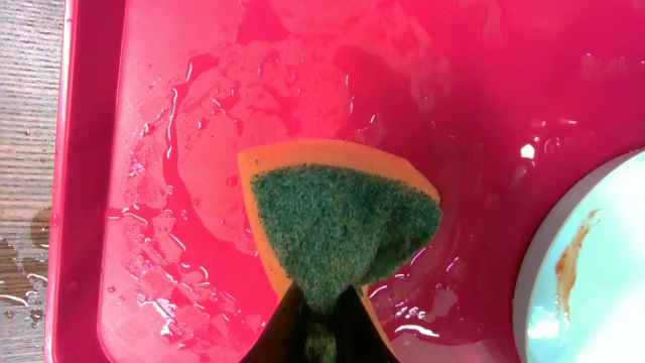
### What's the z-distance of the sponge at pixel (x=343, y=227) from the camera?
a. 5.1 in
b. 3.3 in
b. 3.3 in

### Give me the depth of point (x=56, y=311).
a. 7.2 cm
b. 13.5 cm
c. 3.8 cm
b. 13.5 cm

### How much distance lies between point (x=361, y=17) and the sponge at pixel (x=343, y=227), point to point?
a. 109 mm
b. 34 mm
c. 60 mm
a. 109 mm

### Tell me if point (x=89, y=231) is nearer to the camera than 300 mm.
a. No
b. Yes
b. Yes

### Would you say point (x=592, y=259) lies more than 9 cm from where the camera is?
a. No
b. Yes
b. Yes

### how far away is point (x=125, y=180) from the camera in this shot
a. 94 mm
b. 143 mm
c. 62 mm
b. 143 mm

